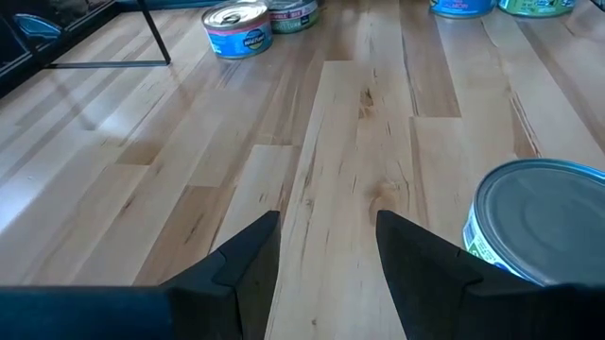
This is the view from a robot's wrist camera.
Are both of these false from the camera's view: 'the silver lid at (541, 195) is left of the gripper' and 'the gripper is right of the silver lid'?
yes

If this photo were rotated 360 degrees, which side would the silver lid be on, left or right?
right

